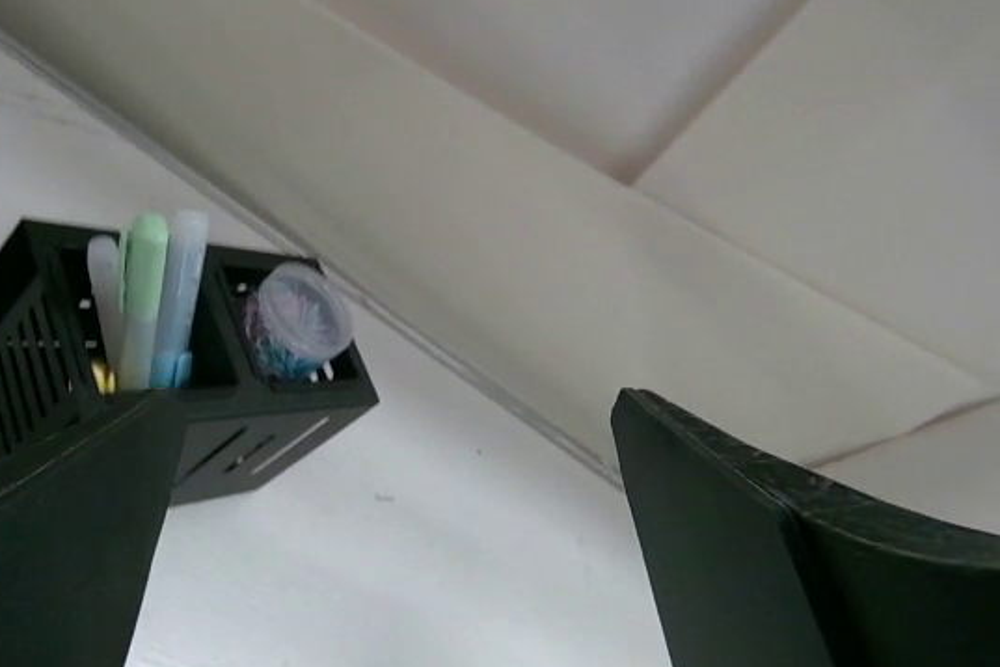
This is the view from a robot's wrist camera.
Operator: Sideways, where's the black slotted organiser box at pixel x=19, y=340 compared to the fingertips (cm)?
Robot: Looks like 18.0 centimetres left.
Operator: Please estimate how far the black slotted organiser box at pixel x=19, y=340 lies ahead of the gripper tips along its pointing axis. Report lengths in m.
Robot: Close to 0.123 metres.
